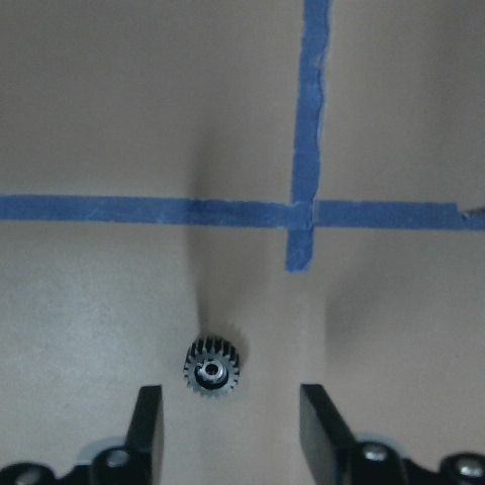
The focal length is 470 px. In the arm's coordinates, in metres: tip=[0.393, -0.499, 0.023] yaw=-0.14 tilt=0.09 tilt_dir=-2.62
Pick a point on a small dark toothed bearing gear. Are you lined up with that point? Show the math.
Small dark toothed bearing gear: at (210, 369)
Spot straight below the gripper: (230, 379)
Offset right in the image ≈ -0.007 m
Offset up in the image ≈ 0.003 m
Image right, in the arm's axes = (cos(yaw), sin(yaw)) = (cos(-0.14), sin(-0.14)) = (0.990, -0.140)
Image up, in the arm's axes = (-sin(yaw), cos(yaw)) = (0.140, 0.990)
Move = offset right × image right + offset up × image up = -0.007 × (0.990, -0.140) + 0.003 × (0.140, 0.990) = (-0.007, 0.004) m
Target = tip + move = (0.393, -0.499) + (-0.007, 0.004) = (0.386, -0.495) m
Length of the move = √((-0.007)² + 0.004²) = 0.008 m
Lined up (within 0.02 m)? 0.008 < 0.02, so yes
